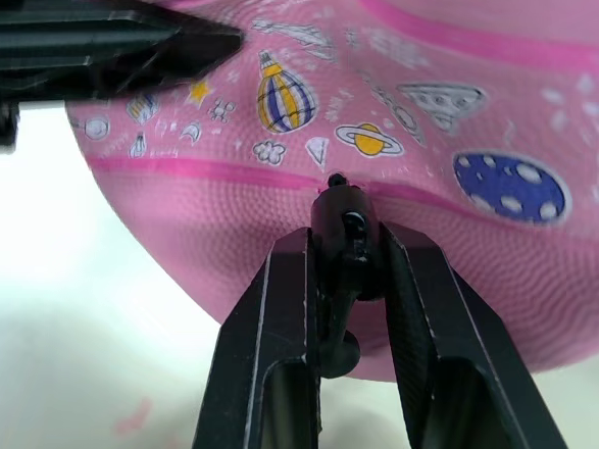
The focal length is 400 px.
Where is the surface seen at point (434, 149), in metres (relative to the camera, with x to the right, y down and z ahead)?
(0.033, -0.019, 0.097)

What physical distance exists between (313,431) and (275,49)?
9.5 cm

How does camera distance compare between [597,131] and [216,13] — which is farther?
[216,13]

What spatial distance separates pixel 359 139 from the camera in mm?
113

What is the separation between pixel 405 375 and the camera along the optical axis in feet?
0.23

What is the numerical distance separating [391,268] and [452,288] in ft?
0.05

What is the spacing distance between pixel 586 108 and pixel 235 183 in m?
0.09

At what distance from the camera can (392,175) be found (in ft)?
0.36

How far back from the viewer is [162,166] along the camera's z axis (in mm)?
127

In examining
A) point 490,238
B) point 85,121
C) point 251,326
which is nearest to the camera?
point 251,326

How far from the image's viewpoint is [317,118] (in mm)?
117

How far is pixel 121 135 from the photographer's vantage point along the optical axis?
127mm

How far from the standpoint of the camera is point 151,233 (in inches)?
5.25

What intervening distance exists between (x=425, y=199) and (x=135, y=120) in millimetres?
92

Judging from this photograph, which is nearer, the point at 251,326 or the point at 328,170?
the point at 251,326

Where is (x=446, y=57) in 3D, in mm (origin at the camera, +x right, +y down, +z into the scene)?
(28, -32, 74)

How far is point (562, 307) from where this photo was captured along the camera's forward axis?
0.08 meters

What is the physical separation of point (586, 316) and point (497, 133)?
4.1cm

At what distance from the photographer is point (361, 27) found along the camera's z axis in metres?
0.09

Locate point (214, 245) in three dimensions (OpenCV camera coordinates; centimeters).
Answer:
(-2.7, 0.7, 12.7)

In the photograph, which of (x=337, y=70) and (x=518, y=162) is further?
(x=337, y=70)

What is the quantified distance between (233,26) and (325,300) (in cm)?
7.8

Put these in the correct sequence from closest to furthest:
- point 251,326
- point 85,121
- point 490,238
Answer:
point 251,326 → point 490,238 → point 85,121
